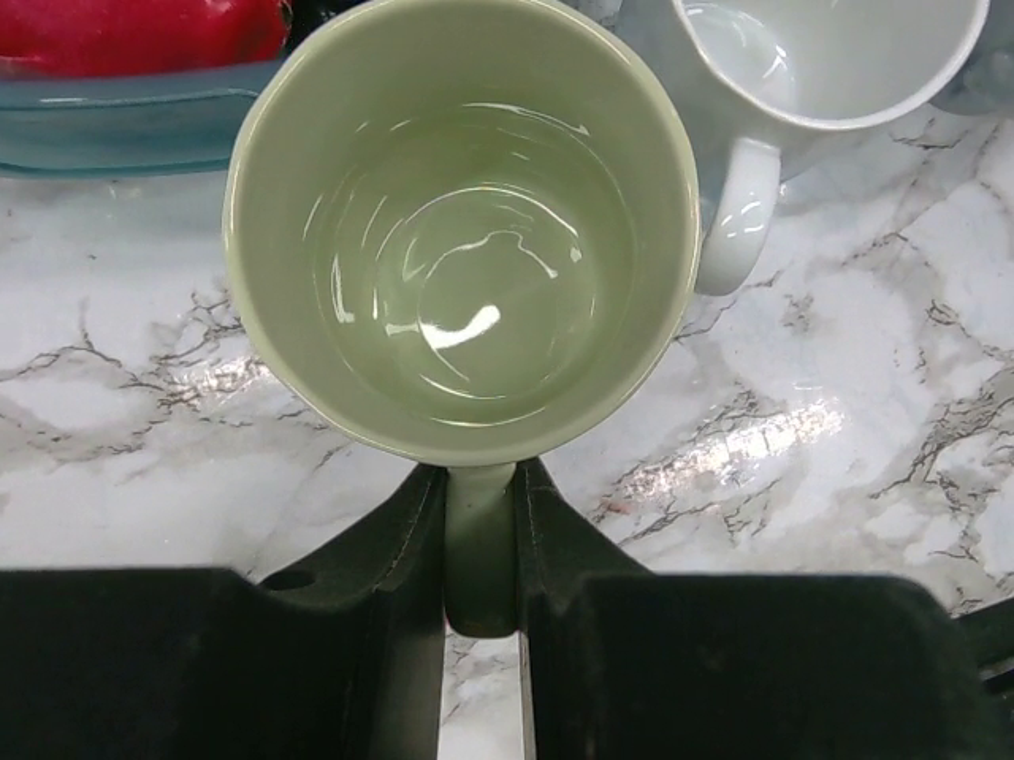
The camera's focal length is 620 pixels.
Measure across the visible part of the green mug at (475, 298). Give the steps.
Physical span ≈ 8.6 cm
Opposite edges: (230, 164), (636, 386)
Span in pixels = √((636 - 230)² + (386 - 164)²) = 463 px
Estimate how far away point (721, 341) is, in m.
0.24
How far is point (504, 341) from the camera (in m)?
0.16
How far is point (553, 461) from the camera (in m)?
0.24
